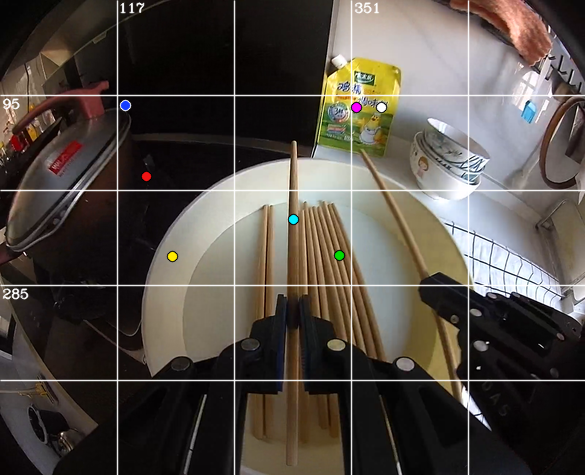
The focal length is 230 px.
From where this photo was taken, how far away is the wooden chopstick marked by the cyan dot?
around 150 millimetres
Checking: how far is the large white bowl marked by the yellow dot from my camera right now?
around 174 millimetres
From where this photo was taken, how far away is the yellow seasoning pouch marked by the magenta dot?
around 314 millimetres
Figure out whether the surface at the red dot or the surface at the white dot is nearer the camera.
the surface at the red dot
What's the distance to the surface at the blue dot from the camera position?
around 314 millimetres
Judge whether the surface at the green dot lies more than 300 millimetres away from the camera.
no
